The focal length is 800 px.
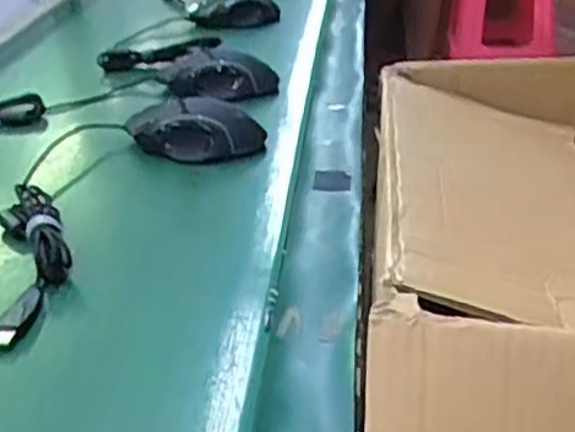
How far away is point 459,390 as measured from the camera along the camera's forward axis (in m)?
0.360

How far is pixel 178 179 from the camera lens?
0.635m

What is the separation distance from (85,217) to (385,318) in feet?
0.955

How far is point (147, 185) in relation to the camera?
626 mm

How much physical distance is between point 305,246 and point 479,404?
208mm

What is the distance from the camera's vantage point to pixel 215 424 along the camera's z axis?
15.73 inches

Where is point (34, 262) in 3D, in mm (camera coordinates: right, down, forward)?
(-158, 29, 510)

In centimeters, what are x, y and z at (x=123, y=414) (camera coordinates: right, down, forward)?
(-8.4, 10.2, 41.8)

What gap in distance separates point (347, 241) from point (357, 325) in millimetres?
79

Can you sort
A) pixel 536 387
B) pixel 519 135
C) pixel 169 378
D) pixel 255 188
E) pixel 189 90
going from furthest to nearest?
pixel 189 90 → pixel 519 135 → pixel 255 188 → pixel 169 378 → pixel 536 387

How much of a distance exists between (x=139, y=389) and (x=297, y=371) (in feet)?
0.279

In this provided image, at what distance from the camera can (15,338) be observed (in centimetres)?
46.4

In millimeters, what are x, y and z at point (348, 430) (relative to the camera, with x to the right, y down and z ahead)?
(29, 102, 381)

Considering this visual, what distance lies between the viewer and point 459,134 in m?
0.711

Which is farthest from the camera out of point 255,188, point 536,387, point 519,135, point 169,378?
point 519,135

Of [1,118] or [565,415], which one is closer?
[565,415]

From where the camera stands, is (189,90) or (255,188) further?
(189,90)

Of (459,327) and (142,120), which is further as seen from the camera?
(142,120)

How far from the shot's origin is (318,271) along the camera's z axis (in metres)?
0.511

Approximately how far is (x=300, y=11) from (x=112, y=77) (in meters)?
0.360

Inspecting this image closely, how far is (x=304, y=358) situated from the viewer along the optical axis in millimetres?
436

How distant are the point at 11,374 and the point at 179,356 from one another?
0.298 feet

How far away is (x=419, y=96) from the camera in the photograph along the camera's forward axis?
0.696 metres
